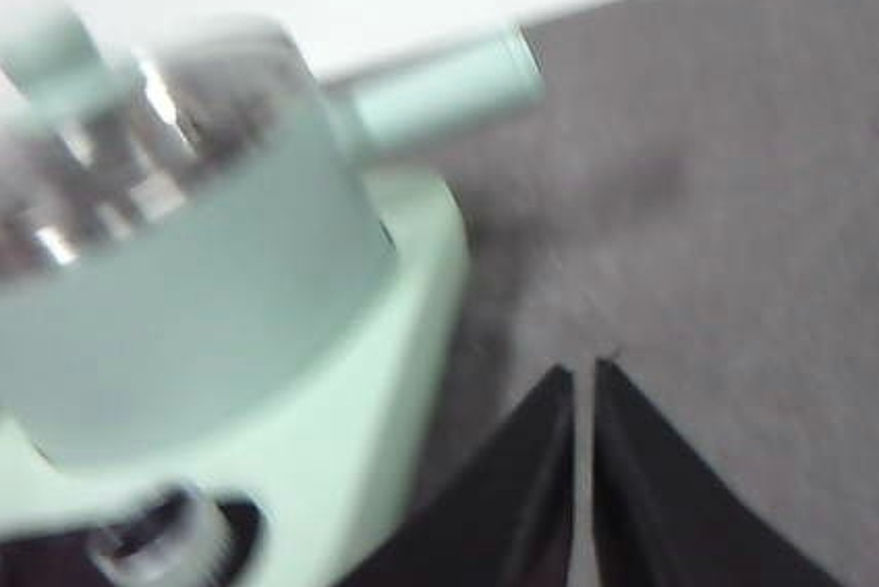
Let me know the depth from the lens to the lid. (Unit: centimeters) 33.6 centimeters
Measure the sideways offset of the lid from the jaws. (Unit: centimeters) 16.7 centimeters left
